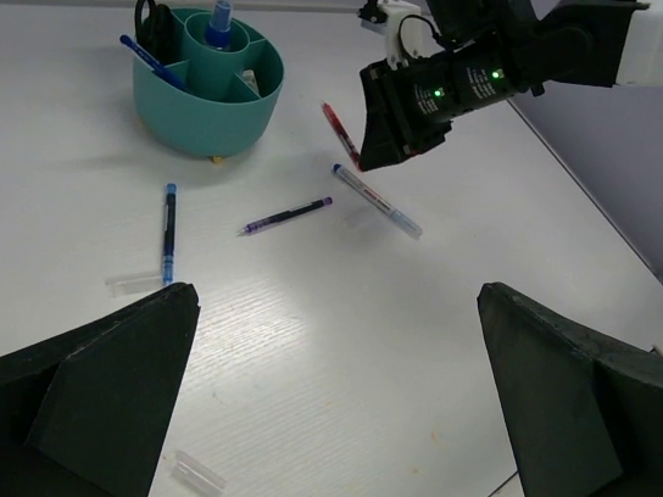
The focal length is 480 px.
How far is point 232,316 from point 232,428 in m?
0.10

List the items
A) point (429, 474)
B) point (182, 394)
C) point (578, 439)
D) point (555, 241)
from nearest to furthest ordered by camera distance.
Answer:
point (578, 439) < point (182, 394) < point (429, 474) < point (555, 241)

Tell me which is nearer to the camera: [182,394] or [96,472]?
[96,472]

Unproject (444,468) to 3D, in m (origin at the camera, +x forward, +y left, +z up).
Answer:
(0.430, -0.103, -0.200)

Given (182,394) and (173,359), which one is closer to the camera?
(173,359)

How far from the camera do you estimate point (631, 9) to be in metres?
0.30

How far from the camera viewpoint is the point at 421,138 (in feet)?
1.50

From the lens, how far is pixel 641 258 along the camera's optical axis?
72.7 cm

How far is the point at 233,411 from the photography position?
39.4 cm

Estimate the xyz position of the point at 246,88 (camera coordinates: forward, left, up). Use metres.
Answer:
(0.476, 0.084, 0.160)

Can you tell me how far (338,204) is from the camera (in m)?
0.56

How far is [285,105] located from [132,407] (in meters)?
0.55

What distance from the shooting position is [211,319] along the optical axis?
0.43m

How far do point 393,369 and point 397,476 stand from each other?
9.6cm

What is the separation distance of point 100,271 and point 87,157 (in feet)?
0.42

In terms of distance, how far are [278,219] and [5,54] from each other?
331 mm

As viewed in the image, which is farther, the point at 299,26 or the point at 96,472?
the point at 299,26

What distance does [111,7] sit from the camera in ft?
2.01

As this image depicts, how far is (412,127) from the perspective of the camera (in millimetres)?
453

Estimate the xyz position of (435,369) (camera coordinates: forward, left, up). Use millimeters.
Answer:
(483, -106, -123)

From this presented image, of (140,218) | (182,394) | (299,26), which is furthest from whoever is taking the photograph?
(299,26)

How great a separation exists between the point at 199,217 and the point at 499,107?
58.0 cm

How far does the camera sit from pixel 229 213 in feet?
1.63
